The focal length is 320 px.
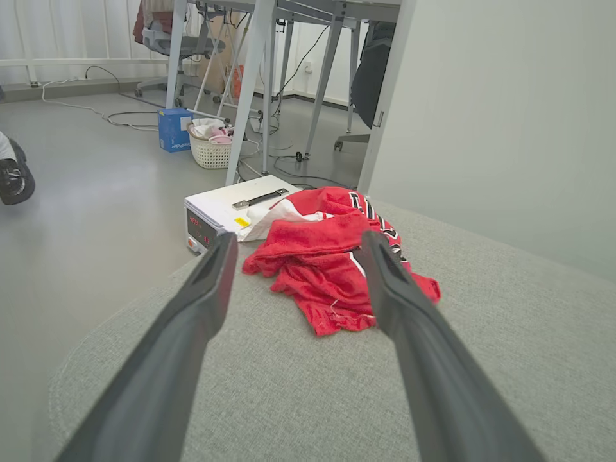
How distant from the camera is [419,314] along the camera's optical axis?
0.241ft

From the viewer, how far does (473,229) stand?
2.343 ft

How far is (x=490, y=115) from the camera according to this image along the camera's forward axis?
2.012 ft

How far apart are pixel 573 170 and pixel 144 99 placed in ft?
9.24

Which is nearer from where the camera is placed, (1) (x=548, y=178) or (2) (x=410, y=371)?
(2) (x=410, y=371)

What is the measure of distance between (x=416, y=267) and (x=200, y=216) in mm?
590

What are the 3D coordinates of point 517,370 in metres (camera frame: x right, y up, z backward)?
(0.175, -0.117, -0.272)

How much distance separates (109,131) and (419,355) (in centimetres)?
217.5

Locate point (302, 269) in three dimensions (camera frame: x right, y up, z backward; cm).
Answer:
(-0.6, -3.7, -30.5)

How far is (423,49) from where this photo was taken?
2.054 feet

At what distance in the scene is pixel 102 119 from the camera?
1.95m

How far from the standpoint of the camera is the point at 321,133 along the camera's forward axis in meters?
2.29

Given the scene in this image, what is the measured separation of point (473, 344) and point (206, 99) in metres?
2.72

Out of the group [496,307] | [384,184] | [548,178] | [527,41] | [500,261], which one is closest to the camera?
[496,307]

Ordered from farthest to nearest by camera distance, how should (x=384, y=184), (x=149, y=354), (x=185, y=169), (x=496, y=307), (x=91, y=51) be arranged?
(x=91, y=51) > (x=185, y=169) > (x=384, y=184) > (x=496, y=307) > (x=149, y=354)

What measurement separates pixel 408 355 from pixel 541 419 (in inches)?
9.90

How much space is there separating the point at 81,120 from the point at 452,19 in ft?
7.27

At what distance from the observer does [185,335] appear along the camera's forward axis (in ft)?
0.23

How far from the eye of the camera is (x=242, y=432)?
0.21 m

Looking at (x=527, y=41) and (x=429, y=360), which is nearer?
(x=429, y=360)

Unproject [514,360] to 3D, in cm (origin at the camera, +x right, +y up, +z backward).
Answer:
(17.8, -11.2, -28.0)

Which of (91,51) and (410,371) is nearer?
(410,371)

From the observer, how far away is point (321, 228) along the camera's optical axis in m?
0.31
